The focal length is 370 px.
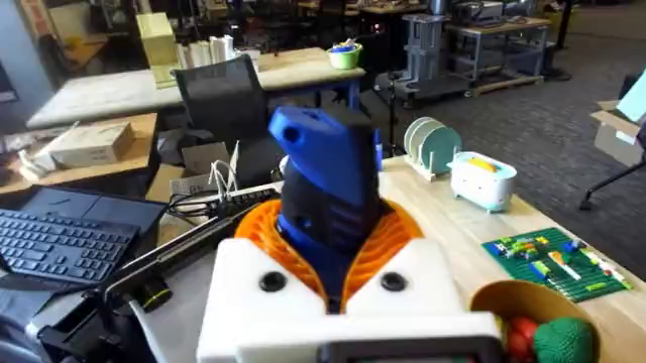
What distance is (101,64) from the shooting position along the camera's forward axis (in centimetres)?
365.6

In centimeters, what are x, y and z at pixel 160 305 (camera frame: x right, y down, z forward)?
(-11.4, 8.9, 25.4)

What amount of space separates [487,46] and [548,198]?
2.796 metres

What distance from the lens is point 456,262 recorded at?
67.9 centimetres

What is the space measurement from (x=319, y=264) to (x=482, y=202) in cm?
74.3

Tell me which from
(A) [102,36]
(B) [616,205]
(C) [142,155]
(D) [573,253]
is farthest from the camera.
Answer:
(A) [102,36]

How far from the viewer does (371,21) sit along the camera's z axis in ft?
14.374

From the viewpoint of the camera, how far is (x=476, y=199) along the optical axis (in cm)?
81.7

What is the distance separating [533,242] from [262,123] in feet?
5.200

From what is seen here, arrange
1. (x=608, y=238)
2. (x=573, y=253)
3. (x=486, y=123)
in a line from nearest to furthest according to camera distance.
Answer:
(x=573, y=253), (x=608, y=238), (x=486, y=123)

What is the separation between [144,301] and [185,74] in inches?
73.09

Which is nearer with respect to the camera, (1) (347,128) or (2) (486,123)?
(1) (347,128)

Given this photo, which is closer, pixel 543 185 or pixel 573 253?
pixel 573 253

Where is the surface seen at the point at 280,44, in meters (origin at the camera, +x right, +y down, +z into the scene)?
(-0.533, -1.486, 4.172)

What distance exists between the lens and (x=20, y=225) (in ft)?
2.598

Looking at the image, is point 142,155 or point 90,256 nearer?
point 90,256

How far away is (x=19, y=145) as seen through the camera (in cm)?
156.0

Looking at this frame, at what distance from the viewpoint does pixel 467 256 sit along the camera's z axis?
69.4cm

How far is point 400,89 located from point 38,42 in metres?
3.032

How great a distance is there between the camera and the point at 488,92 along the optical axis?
13.555ft

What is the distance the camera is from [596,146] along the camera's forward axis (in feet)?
9.596

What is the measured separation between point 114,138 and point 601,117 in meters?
3.293

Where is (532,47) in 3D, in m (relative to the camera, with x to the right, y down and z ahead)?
(2.494, -1.566, 4.491)
